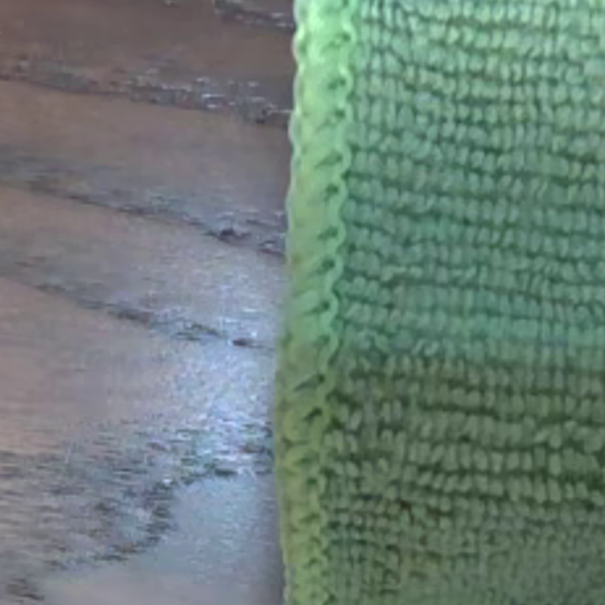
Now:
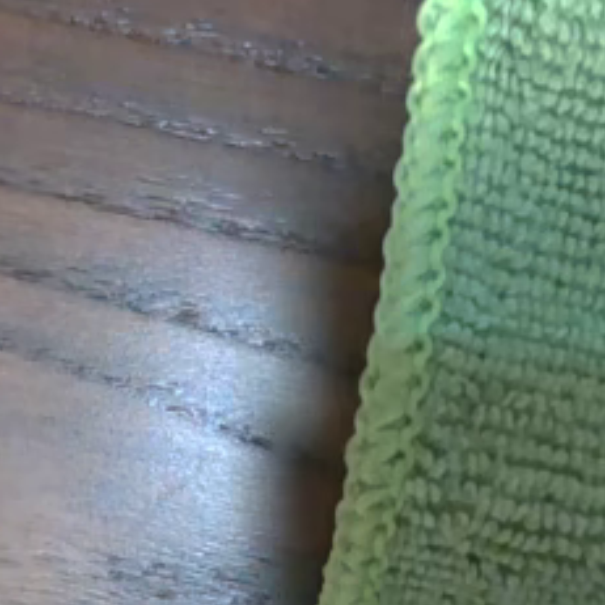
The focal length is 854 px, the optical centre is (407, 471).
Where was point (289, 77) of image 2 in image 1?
out of view
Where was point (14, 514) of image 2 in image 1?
out of view
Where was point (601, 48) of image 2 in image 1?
out of view
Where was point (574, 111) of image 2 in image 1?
out of view
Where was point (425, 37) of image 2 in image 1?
out of view
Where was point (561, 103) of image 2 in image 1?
out of view
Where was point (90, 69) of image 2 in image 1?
out of view
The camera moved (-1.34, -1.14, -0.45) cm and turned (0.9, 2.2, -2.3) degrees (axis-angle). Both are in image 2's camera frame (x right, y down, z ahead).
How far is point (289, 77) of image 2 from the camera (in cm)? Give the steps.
In image 1: out of view, so can't triangulate
Estimated depth ≈ 6.9 cm
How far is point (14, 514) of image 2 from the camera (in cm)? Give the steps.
In image 1: out of view, so can't triangulate
Estimated depth ≈ 8.9 cm
